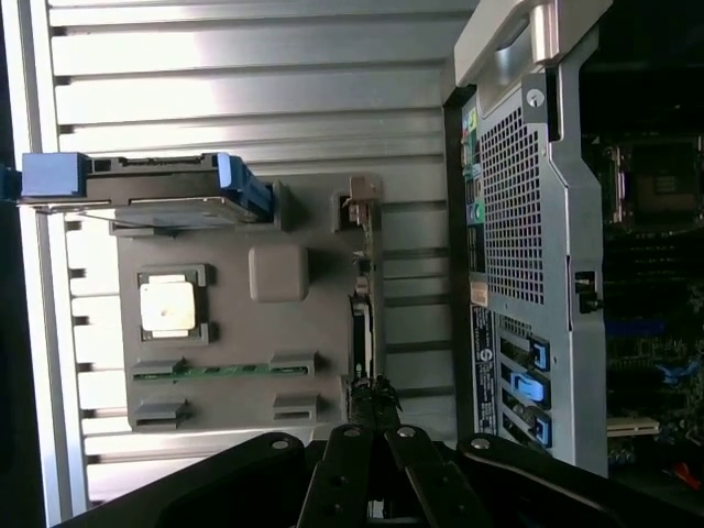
Of the holder located at (293,361) and the gpu located at (363,319), the more remote from the camera is the holder.
Point (556,19) sits 199 millimetres from the camera.
Point (33,79) is at a depth of 357 millimetres.
For point (547,29) versus point (692,328), closer to the camera is point (547,29).
The distance from the camera to point (627,230) comes out to 350 millimetres.
From where the picture was taken, point (268,146) is about 362 millimetres away.
